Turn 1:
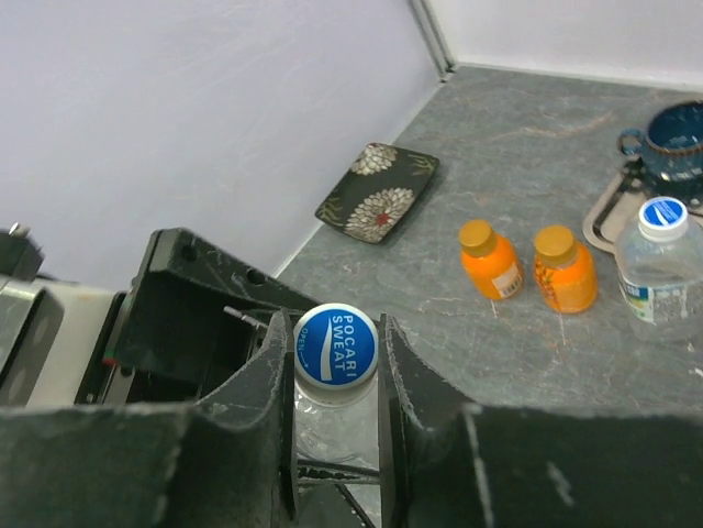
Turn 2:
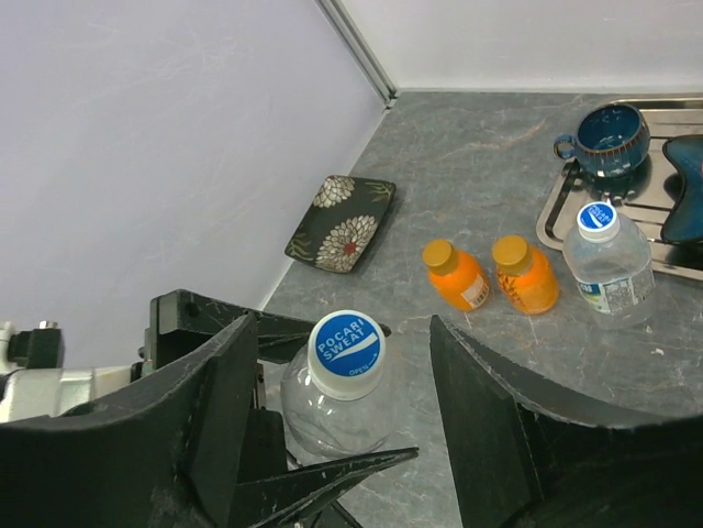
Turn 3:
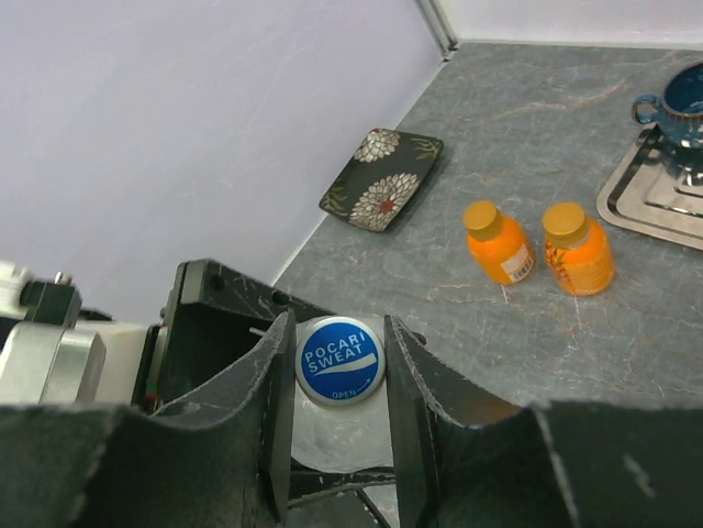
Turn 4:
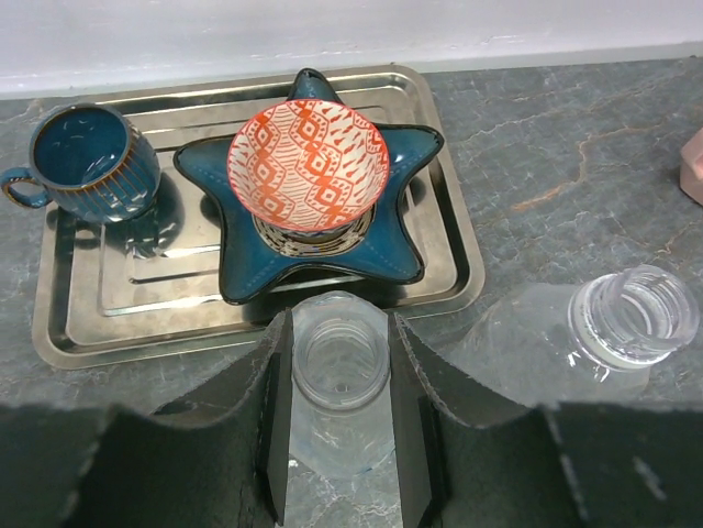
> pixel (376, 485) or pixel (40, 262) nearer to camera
pixel (376, 485)
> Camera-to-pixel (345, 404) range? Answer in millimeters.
146
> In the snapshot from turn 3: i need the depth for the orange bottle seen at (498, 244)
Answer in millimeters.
480
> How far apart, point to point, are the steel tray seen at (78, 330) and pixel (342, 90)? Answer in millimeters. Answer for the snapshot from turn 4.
318
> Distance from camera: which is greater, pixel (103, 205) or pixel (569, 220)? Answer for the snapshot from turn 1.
pixel (103, 205)
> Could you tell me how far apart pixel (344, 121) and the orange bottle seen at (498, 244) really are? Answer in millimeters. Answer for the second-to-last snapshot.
477
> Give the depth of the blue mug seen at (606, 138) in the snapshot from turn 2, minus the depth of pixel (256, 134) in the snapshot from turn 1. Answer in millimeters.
-190
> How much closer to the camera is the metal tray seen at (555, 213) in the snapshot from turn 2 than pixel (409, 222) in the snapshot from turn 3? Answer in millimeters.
102
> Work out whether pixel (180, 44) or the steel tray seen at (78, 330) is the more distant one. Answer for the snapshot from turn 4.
pixel (180, 44)
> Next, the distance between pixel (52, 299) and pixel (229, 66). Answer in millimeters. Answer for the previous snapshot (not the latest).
636
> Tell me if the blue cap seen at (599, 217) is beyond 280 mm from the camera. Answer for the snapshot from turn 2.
Yes
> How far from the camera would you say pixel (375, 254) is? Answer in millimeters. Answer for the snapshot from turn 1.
726
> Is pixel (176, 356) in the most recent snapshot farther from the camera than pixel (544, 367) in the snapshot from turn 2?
No
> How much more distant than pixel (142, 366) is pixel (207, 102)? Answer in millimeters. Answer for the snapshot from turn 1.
513
